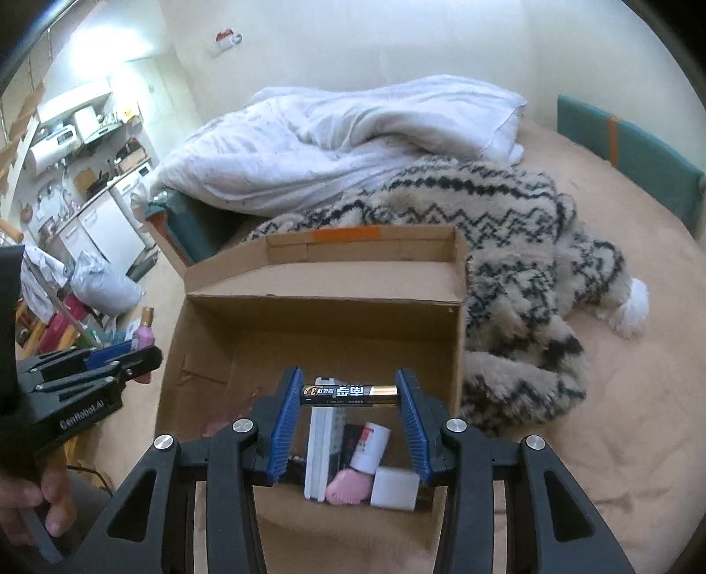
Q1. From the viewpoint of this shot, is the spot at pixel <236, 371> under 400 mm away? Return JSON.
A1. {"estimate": true}

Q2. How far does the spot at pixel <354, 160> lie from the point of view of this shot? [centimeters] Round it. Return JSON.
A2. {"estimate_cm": 55}

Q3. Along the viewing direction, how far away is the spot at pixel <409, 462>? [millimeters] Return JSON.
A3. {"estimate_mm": 232}

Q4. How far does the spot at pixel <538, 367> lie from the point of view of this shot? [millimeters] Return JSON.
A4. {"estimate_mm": 210}

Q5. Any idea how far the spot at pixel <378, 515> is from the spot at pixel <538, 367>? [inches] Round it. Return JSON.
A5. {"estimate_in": 8}

